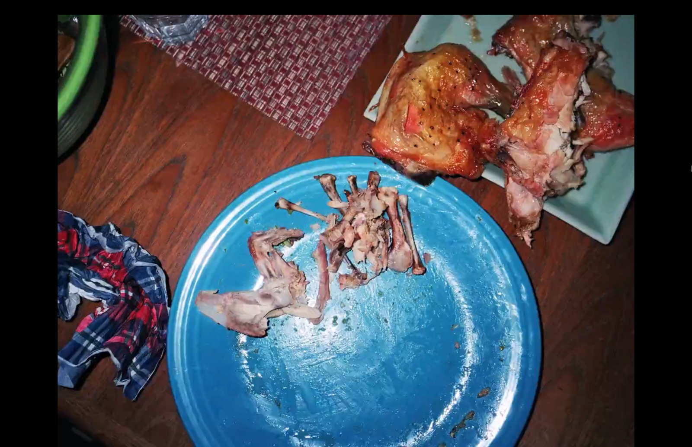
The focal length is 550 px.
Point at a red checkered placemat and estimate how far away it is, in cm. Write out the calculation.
Position in the image: (280, 60)
Edges: (123, 25), (359, 64)
Apparent size = sqrt((359 - 123)**2 + (64 - 25)**2) = 239 px
Physical size ~ 19.7 cm
Distance from the camera = focal length * physical size / apparent size = 550 * 19.7 / 239 = 45.3 cm
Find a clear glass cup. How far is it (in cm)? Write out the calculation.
Position in the image: (171, 27)
Edges: (137, 23), (206, 26)
Apparent size = sqrt((206 - 137)**2 + (26 - 23)**2) = 69 px
Physical size ~ 5.6 cm
Distance from the camera = focal length * physical size / apparent size = 550 * 5.6 / 69 = 44.6 cm
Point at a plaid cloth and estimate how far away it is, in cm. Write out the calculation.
Position in the image: (120, 301)
Edges: (82, 220), (133, 398)
Apparent size = sqrt((133 - 82)**2 + (398 - 220)**2) = 185 px
Physical size ~ 14.0 cm
Distance from the camera = focal length * physical size / apparent size = 550 * 14.0 / 185 = 41.6 cm
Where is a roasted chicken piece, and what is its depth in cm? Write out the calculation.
Position in the image: (543, 135)
Edges: (520, 234), (566, 33)
Apparent size = sqrt((566 - 520)**2 + (234 - 33)**2) = 206 px
Physical size ~ 14.5 cm
Distance from the camera = focal length * physical size / apparent size = 550 * 14.5 / 206 = 38.7 cm
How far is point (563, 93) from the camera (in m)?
0.381
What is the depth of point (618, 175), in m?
0.430
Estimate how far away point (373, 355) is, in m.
0.417
